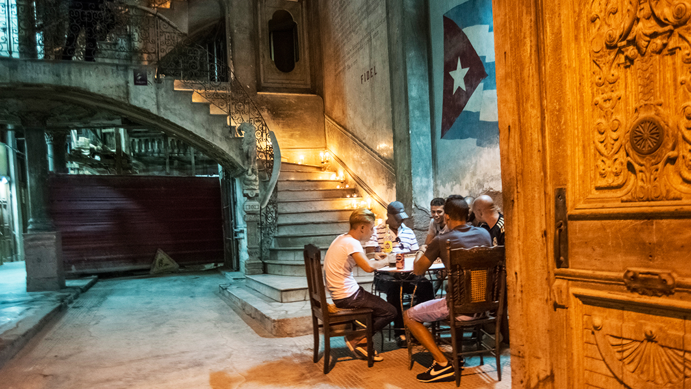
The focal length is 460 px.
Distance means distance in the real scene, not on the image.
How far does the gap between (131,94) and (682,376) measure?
8.67 metres

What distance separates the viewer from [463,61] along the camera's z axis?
249 inches

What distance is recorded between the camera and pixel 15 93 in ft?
26.5

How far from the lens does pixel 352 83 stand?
32.6ft

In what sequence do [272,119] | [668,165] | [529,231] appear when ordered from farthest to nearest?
[272,119], [529,231], [668,165]

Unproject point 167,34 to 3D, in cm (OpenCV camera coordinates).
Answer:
(-467, -419, 1205)

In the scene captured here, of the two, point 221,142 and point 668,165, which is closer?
point 668,165

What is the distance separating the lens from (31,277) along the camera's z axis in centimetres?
842

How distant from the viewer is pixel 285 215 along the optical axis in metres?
8.78

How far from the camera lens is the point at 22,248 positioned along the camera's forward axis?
16.5 m

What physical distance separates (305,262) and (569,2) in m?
3.09

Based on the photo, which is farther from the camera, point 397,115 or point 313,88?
point 313,88

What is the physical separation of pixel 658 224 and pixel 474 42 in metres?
4.91

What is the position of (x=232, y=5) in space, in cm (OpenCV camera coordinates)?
(-288, -481, 1170)

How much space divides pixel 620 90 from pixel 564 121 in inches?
9.4

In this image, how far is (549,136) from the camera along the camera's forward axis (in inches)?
78.6

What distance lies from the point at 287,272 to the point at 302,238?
2.97 feet

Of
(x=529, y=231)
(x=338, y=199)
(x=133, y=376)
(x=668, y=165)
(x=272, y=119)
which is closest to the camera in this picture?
(x=668, y=165)

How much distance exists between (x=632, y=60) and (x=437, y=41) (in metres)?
5.64

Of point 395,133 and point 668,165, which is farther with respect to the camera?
point 395,133

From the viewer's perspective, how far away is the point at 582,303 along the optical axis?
6.24ft

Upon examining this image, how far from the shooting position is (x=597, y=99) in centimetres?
182

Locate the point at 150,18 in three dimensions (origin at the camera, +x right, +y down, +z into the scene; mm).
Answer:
(-4920, -4424, 11539)
